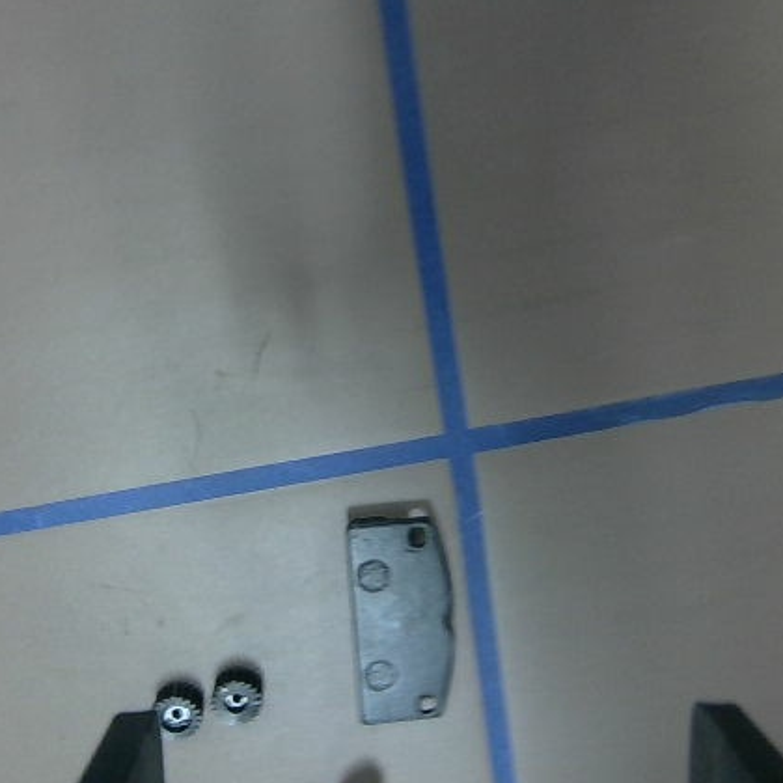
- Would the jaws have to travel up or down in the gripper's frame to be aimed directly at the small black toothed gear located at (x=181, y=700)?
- down
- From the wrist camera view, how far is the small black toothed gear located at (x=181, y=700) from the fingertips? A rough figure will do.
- 23cm
